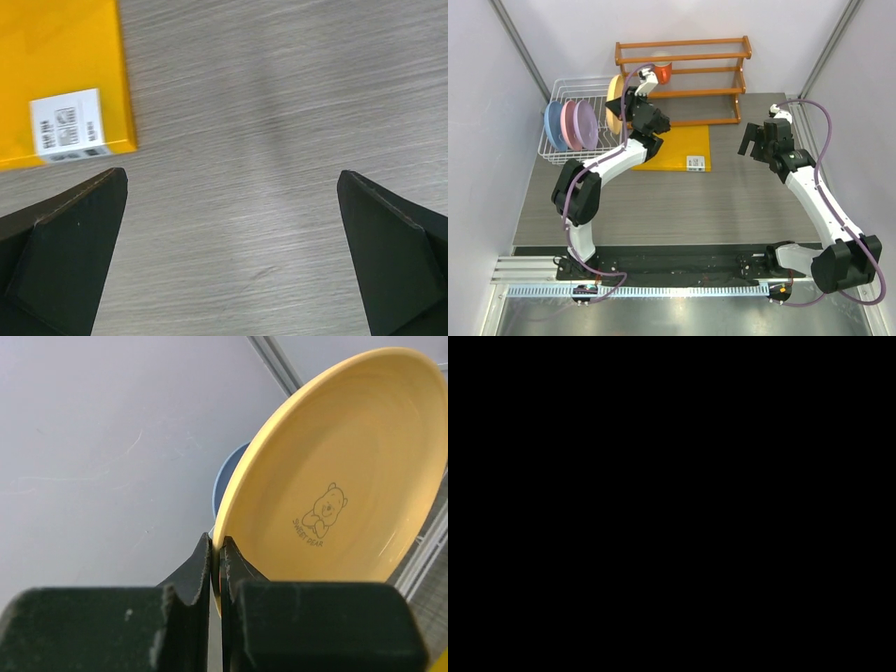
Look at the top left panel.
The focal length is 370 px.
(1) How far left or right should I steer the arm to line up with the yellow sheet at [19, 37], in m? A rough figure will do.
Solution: Estimate: 0.21 metres to the left.
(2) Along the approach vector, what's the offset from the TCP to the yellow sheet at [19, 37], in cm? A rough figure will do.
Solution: Around 22 centimetres forward.
